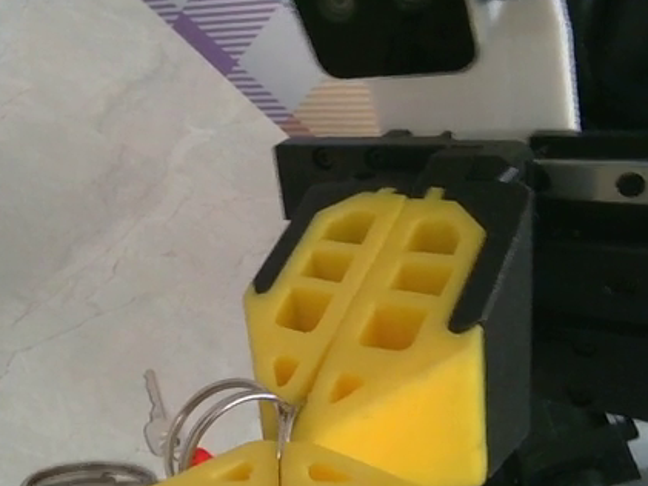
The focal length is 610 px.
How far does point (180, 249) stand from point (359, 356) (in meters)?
0.360

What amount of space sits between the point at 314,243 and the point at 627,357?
0.263ft

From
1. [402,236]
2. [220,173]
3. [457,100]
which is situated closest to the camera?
[402,236]

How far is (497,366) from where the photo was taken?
113 mm

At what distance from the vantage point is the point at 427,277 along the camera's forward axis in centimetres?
11.8

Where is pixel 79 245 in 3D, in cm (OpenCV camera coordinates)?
(-16.2, 0.2, 38.9)

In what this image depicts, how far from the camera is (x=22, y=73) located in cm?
44.8

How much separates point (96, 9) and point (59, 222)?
276mm

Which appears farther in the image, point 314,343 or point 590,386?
point 590,386

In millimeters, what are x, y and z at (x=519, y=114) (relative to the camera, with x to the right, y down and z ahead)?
(47, -31, 151)

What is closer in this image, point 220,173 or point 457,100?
point 457,100

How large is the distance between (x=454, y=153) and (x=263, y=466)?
0.295 ft

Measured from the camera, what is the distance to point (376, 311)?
11.5 centimetres

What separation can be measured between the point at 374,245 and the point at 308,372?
0.032 meters

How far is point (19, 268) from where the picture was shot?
35.0cm

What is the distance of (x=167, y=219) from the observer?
1.503ft

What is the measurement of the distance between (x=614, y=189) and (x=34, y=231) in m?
0.341

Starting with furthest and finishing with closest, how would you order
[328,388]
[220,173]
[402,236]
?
1. [220,173]
2. [402,236]
3. [328,388]

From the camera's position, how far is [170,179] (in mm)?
488

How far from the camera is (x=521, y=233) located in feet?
0.394

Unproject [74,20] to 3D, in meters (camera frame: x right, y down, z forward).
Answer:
(-0.226, -0.202, 0.531)

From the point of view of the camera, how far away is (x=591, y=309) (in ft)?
0.494

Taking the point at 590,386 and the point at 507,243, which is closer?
the point at 507,243
